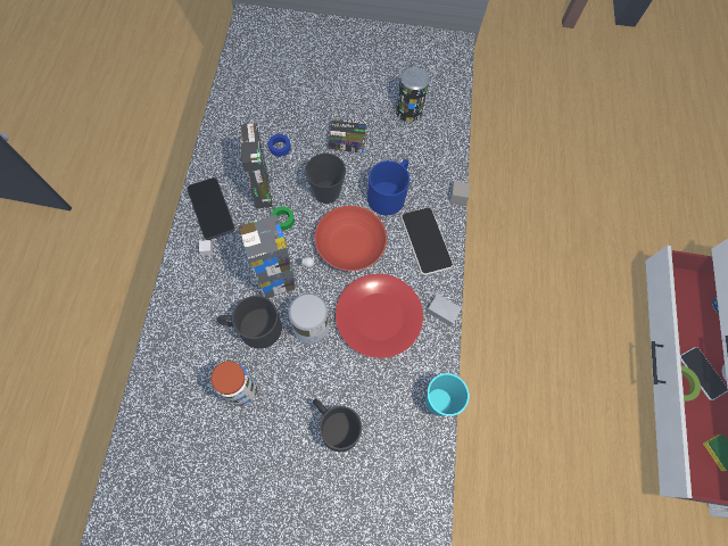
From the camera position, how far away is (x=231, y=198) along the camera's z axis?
1166 mm

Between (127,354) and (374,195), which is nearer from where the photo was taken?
(374,195)

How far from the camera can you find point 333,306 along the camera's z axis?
108.1cm

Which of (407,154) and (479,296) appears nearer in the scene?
(407,154)

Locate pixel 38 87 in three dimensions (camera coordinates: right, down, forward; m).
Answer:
(-1.357, -0.774, 2.134)

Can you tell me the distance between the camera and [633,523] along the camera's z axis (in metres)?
1.618

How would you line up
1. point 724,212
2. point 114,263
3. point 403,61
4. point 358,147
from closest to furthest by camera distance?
point 358,147 < point 403,61 < point 114,263 < point 724,212

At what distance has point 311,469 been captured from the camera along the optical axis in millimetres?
961

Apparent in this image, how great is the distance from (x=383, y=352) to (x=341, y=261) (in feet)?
0.722

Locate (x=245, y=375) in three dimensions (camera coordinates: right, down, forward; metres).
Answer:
(-0.206, 0.178, 0.888)

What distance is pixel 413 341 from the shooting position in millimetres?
1043

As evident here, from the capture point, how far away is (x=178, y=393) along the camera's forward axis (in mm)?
1001

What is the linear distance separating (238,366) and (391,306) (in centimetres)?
35.3

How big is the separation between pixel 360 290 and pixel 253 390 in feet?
0.978

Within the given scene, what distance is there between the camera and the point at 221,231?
112.5cm

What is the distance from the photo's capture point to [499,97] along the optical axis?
222.6cm

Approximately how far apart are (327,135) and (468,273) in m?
0.887
